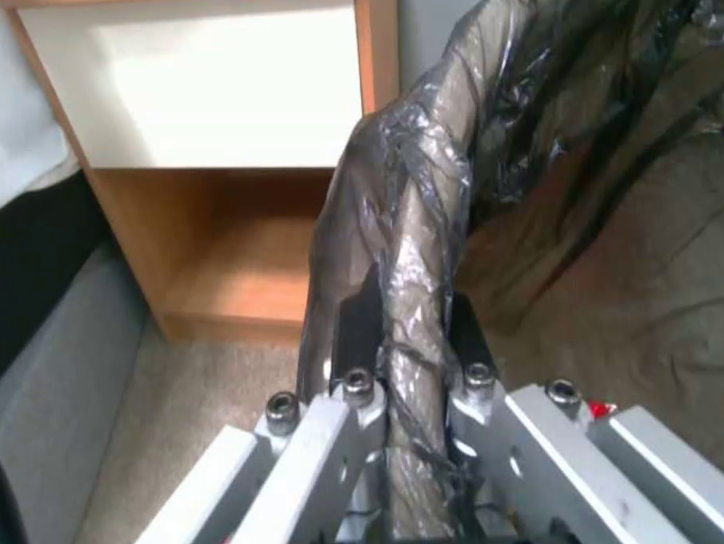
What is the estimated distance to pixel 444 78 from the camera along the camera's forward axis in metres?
0.132

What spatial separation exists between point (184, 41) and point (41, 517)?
46.2 centimetres

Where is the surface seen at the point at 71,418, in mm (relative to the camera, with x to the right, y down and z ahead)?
(-397, 150, 521)

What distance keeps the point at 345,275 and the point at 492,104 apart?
7.4 centimetres

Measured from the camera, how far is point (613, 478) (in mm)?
69

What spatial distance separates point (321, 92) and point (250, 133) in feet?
0.315

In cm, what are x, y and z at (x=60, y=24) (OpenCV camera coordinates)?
(-32.6, -20.0, 41.3)

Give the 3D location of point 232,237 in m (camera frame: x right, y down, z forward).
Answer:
(-0.248, -0.049, 0.741)

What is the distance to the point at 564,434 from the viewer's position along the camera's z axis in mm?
78

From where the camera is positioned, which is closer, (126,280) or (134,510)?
(134,510)

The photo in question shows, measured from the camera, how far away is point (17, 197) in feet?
1.452

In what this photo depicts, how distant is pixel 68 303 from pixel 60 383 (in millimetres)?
82

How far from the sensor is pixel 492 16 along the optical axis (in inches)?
5.53

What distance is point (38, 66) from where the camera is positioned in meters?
0.443

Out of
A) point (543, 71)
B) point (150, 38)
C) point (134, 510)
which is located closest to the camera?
point (543, 71)

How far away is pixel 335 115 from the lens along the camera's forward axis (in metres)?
0.414

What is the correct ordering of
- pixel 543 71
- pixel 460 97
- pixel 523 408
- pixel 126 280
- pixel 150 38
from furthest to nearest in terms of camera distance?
pixel 126 280
pixel 150 38
pixel 543 71
pixel 460 97
pixel 523 408

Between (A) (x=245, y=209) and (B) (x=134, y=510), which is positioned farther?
(A) (x=245, y=209)

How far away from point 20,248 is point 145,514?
302 millimetres

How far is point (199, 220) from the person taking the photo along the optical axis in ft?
2.413

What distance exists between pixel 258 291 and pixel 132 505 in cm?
29.3

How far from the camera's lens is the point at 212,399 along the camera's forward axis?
62.4 cm
